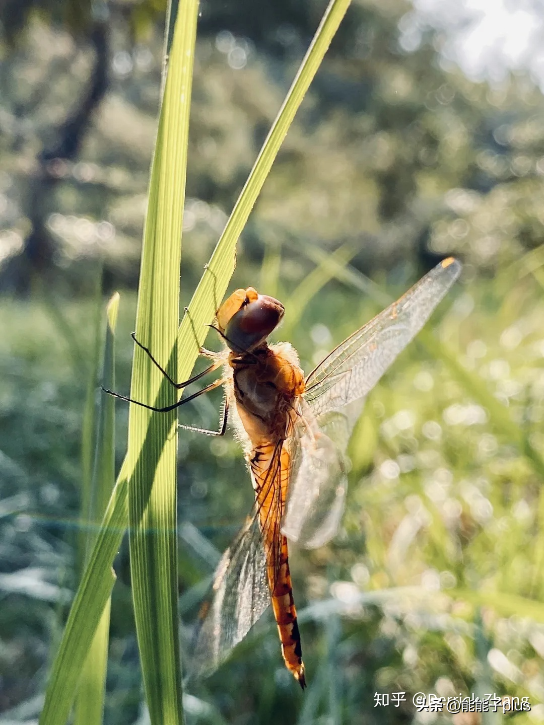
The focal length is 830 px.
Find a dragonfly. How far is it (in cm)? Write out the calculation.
Position in the image: (289, 451)
Edges: (214, 669), (443, 260)
Apparent span = sqrt((443 - 214)^2 + (669 - 260)^2) = 469 px
Actual span: about 5.6 cm
Depth = focal length * actual span / apparent span = 830 * 5.6 / 469 = 9.9 cm
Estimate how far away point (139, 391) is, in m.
0.069
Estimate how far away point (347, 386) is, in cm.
10.5
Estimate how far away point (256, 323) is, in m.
0.092
